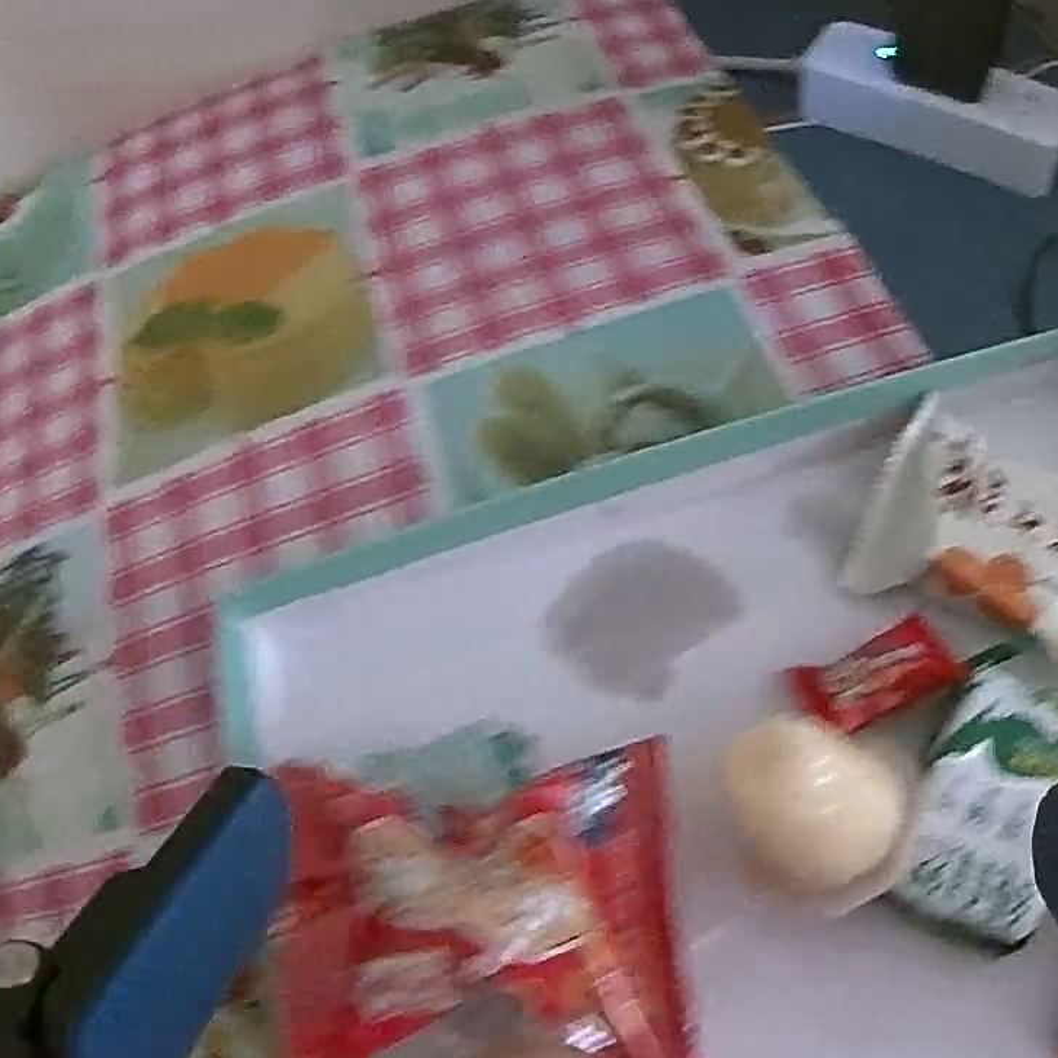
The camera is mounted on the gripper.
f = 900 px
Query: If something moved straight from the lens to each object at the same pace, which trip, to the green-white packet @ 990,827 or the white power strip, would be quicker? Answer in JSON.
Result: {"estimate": "the green-white packet"}
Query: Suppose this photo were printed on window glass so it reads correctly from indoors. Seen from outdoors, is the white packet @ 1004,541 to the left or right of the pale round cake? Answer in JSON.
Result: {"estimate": "left"}
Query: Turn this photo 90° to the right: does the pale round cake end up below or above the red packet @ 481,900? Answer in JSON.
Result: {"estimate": "below"}
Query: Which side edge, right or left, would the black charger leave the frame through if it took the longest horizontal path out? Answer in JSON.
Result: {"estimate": "left"}
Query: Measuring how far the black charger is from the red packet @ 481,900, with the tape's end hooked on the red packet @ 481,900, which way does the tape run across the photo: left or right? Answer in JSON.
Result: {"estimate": "right"}
